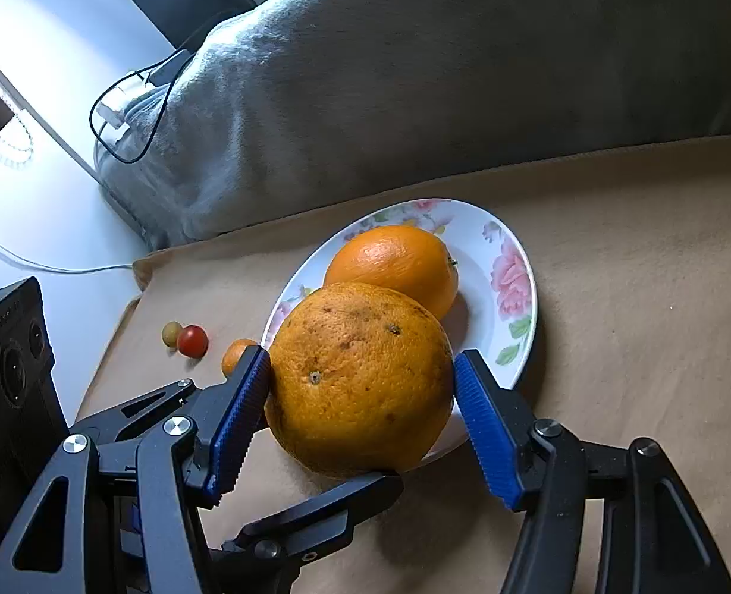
In the depth comparison of pixel 493,445 and pixel 397,533, the closer one is pixel 493,445.
In camera coordinates, pixel 233,49 has a depth of 20.4 cm.
Pixel 559,462 has a depth from the camera of 6.5 cm.
When pixel 532,72 and pixel 82,99 are compared by camera distance, the farther is pixel 82,99.
The 3D distance between pixel 82,99 and pixel 59,383 comes to 46.8 cm.
The vector from pixel 559,462 to pixel 397,533 has a length of 12.6 cm.
